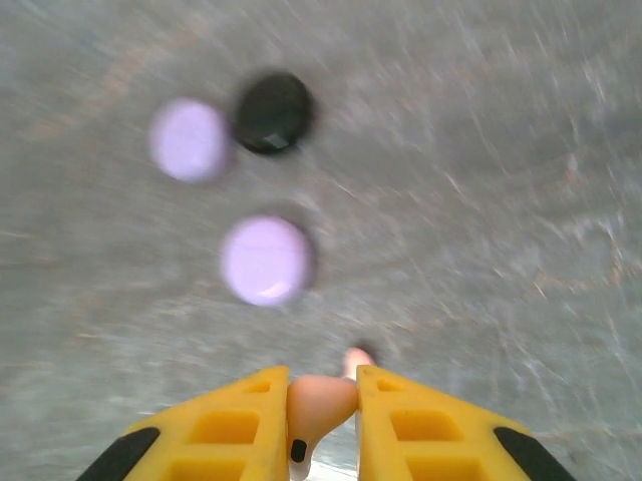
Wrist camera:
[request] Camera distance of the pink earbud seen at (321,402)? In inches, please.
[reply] about 3.6 in
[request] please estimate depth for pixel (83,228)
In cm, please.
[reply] about 27.9 cm
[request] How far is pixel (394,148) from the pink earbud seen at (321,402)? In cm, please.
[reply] about 15.3 cm
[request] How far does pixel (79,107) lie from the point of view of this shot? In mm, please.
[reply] about 291 mm
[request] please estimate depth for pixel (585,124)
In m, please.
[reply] about 0.183 m
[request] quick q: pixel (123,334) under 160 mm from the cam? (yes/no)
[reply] no
